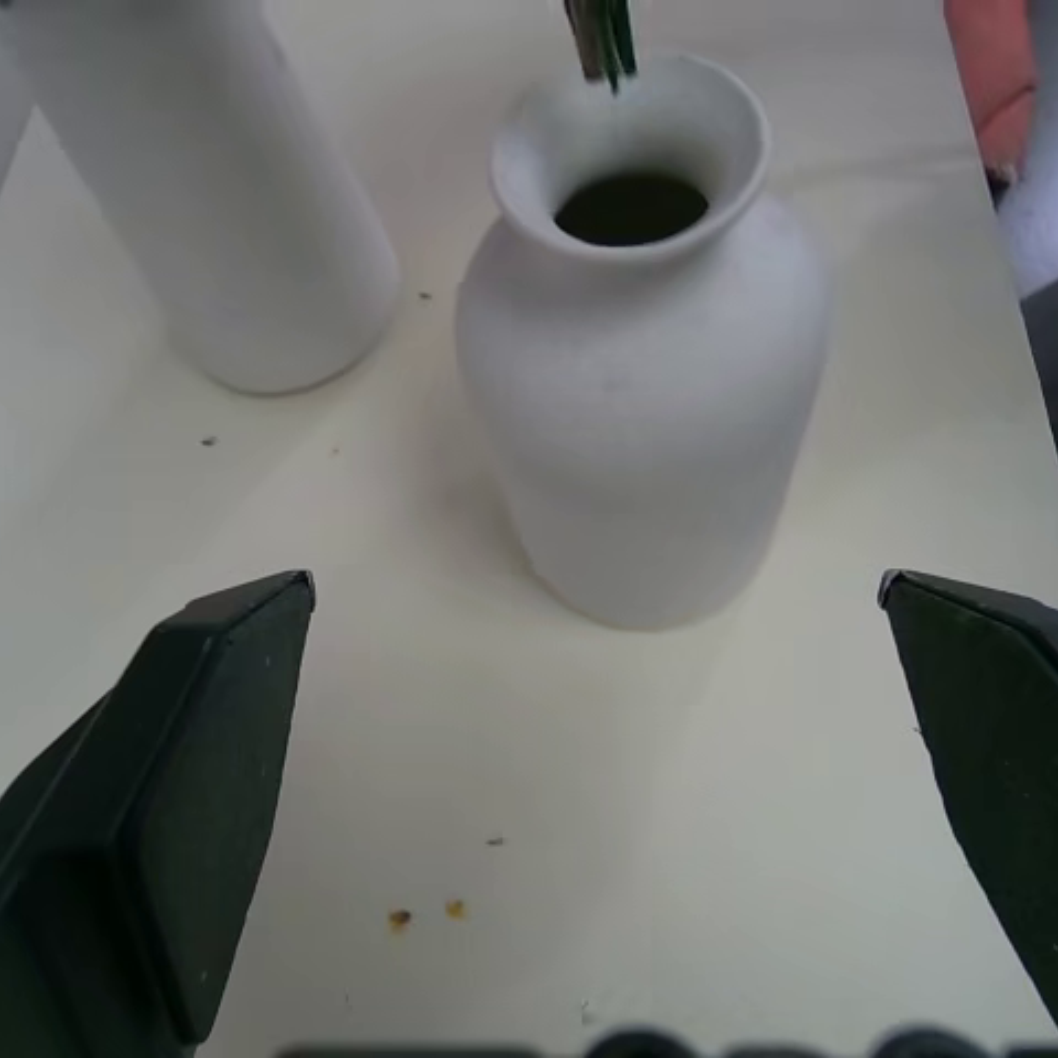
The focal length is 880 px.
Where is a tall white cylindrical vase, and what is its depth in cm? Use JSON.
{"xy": [203, 177], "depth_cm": 22.3}
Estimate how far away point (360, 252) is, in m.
0.277
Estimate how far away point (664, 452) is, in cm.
16.2
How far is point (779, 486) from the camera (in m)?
0.199
